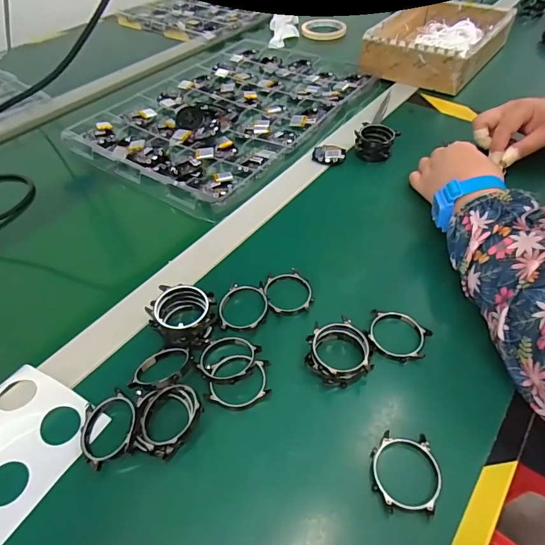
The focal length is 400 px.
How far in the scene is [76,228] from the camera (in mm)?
588

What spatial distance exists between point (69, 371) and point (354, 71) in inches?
25.62

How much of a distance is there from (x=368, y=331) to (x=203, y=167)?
31.3 cm

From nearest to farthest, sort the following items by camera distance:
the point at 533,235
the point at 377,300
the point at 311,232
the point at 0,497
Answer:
the point at 0,497, the point at 533,235, the point at 377,300, the point at 311,232

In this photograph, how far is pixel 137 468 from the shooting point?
0.927 ft

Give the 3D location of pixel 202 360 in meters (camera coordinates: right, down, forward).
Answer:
(-0.058, 0.073, 0.333)

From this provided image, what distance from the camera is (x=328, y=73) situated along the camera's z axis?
70.9 centimetres

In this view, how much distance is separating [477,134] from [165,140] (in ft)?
1.37

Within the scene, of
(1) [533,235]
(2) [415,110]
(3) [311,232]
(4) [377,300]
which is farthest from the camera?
(2) [415,110]

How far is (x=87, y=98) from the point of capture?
69.7 cm

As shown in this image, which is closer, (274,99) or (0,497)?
(0,497)

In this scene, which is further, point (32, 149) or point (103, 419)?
point (32, 149)

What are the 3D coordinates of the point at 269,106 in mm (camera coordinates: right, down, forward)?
(-5, -261, 632)

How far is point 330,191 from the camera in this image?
0.50 m

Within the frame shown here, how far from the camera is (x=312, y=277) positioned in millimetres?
400

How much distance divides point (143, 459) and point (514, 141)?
53.1cm

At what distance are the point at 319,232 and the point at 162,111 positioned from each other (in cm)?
36.0

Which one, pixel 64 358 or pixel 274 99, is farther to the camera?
pixel 274 99

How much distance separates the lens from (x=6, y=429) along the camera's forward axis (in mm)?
299

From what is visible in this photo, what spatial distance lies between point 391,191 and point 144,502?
1.341 feet

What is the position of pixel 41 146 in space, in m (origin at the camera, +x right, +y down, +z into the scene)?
(-0.400, -0.219, 0.697)

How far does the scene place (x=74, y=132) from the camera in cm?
57.3

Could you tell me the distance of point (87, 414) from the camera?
1.004 feet
